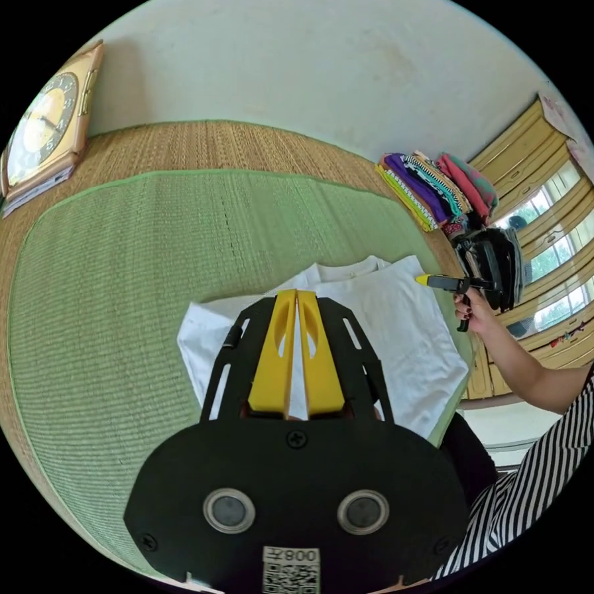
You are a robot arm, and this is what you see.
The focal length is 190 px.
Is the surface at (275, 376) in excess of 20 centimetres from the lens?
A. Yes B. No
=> B
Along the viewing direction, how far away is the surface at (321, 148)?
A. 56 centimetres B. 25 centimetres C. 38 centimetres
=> A
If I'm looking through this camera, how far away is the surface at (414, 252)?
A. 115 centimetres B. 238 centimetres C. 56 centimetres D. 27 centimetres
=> C
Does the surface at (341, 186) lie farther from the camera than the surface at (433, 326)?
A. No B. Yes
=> B
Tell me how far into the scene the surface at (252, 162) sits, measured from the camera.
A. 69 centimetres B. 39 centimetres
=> B
